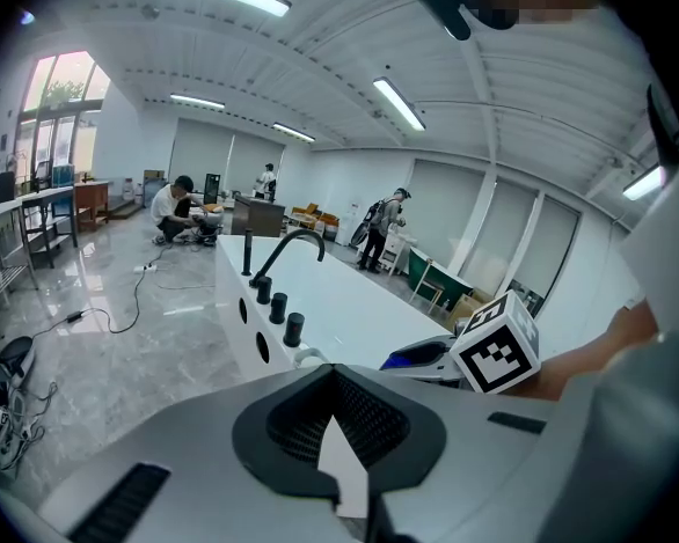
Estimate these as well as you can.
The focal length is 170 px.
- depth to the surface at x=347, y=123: 329 cm
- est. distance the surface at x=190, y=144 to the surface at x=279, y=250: 523 cm
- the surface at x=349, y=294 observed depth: 112 cm
